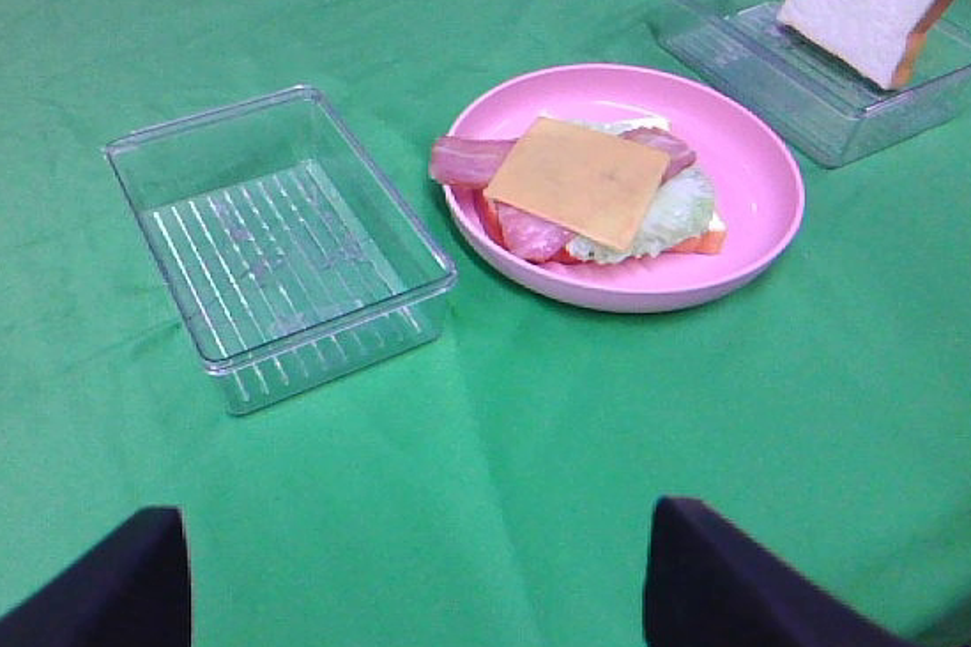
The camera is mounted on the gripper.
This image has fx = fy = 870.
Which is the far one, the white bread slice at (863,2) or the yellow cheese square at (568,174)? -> white bread slice
